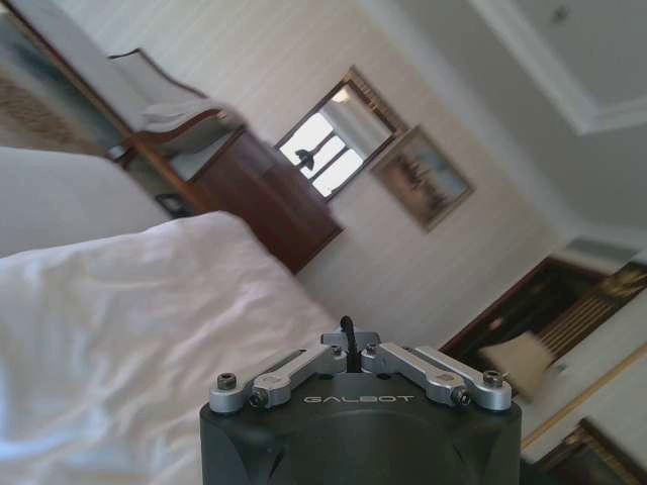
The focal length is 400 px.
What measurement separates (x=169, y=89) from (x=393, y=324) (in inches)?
116.40

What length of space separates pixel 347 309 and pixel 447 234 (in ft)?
3.908

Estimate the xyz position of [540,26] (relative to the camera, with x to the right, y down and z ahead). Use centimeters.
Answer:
(131.0, -136.2, 241.8)

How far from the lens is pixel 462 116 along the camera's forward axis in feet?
11.826

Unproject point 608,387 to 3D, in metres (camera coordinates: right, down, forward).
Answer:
(1.622, 0.797, 2.280)

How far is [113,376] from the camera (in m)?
0.561

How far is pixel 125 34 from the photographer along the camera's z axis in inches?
135.66

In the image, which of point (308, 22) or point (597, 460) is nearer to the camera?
point (597, 460)

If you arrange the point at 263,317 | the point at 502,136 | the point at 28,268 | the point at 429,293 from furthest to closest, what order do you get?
the point at 429,293 > the point at 502,136 > the point at 263,317 > the point at 28,268

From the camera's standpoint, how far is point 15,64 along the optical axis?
2706 millimetres

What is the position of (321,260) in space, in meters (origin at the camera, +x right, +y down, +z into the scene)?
(-0.039, 0.106, 3.807)

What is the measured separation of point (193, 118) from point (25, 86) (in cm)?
104.9

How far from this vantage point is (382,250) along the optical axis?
3797 millimetres

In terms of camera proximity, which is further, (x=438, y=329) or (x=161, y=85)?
(x=438, y=329)

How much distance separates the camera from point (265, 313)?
3.861 ft

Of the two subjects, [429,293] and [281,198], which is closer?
[281,198]

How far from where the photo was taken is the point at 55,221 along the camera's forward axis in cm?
101.6

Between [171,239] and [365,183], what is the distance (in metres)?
2.853

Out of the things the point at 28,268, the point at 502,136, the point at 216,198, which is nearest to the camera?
the point at 28,268

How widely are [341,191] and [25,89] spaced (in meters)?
2.423

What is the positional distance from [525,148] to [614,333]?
1715mm

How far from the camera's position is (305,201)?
3.232 m

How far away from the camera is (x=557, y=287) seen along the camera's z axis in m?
3.642
